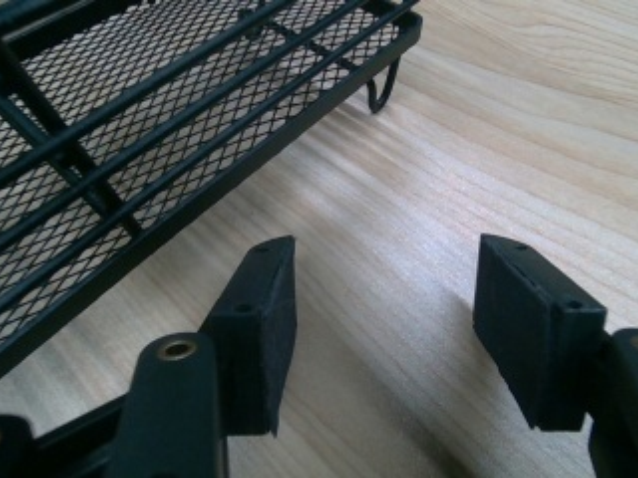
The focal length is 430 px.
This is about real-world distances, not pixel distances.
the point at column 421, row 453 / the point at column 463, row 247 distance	5.4cm
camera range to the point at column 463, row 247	11.8cm
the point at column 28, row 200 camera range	13.6cm
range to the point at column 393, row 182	13.1cm
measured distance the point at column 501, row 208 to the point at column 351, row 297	5.2cm
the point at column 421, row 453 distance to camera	9.2cm
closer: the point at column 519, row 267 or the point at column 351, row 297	the point at column 519, row 267
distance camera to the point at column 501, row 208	12.4cm
